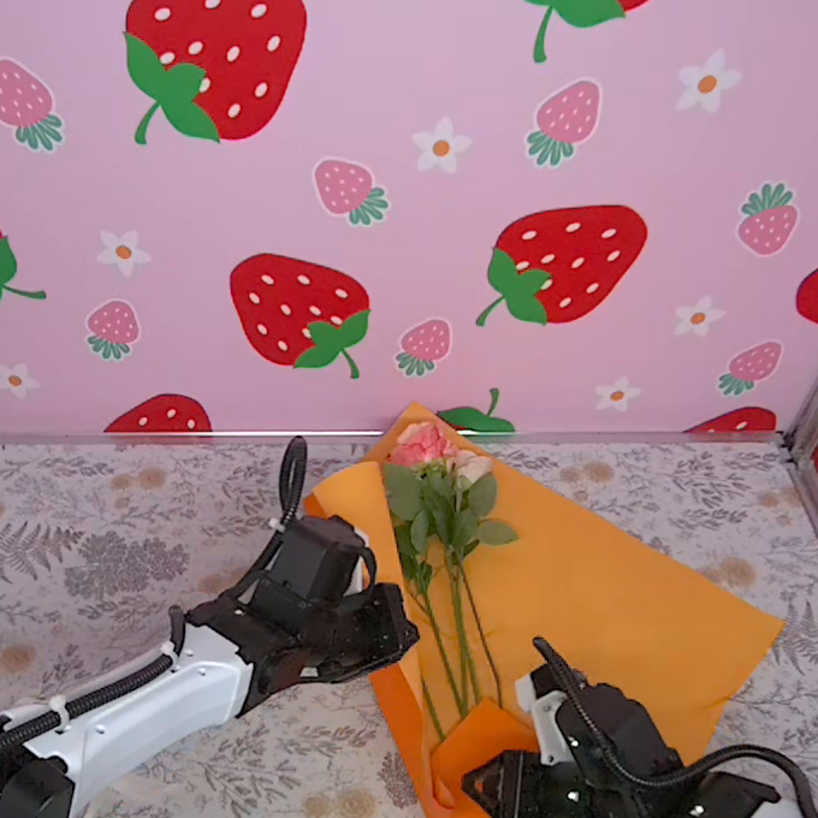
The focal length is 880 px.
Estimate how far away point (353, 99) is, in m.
0.92
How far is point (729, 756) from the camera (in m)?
0.66
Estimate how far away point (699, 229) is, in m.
1.04
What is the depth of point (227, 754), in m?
0.94
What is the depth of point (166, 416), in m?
1.26
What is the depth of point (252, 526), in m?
1.14
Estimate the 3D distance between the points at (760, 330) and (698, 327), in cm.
7.9
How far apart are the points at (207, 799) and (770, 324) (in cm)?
90.7
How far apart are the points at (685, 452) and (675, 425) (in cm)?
7.0
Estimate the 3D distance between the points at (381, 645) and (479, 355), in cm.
54.6
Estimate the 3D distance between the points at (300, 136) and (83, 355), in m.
0.41
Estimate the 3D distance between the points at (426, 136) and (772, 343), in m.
0.55
